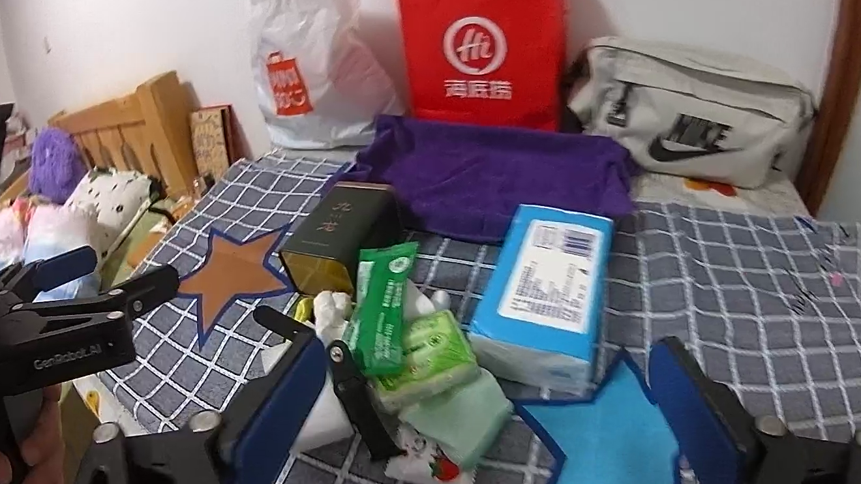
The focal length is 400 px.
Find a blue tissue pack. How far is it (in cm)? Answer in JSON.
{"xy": [536, 318], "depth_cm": 28.0}
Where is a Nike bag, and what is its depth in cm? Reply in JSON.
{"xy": [699, 112], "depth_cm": 47.1}
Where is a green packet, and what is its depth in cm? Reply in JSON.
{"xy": [373, 333], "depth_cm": 27.5}
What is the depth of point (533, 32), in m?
0.485
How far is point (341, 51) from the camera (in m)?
0.502
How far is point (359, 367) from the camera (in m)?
0.257
